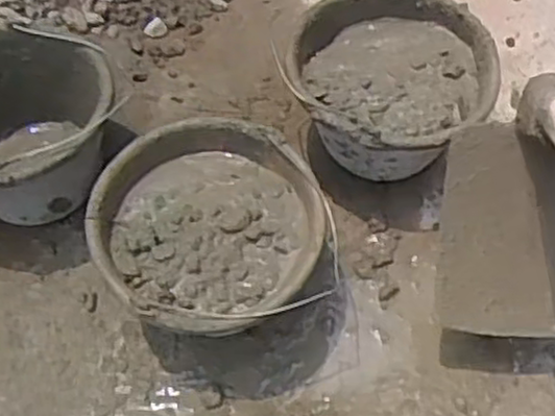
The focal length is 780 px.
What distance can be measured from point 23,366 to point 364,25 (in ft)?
1.905

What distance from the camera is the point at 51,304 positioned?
95.2cm

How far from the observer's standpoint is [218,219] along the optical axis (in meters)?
0.839

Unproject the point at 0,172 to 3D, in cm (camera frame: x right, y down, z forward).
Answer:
(-29.5, -3.8, 84.1)

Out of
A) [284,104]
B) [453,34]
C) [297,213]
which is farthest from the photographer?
[284,104]

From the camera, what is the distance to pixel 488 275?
81.1 centimetres

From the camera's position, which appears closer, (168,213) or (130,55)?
(168,213)

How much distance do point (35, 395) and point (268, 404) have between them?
10.45 inches

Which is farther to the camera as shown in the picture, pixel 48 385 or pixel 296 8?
pixel 296 8

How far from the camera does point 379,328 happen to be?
36.36 inches

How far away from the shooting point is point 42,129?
1070 mm

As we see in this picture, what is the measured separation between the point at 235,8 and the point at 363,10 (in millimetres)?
284

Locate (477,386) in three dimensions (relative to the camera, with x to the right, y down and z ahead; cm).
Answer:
(22.7, 20.3, 88.4)

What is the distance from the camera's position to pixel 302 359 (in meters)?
0.911

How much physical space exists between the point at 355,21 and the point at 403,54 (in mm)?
73

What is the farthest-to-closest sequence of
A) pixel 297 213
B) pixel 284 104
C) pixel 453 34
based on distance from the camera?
1. pixel 284 104
2. pixel 453 34
3. pixel 297 213

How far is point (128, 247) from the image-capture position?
2.620 ft

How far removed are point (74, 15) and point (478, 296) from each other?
753 millimetres

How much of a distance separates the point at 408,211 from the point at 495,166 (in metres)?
0.250

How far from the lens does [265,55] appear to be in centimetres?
112.5

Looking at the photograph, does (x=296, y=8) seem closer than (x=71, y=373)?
No

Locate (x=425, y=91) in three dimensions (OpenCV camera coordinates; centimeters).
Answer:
(17.4, -13.7, 90.1)

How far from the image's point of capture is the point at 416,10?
95.9 cm
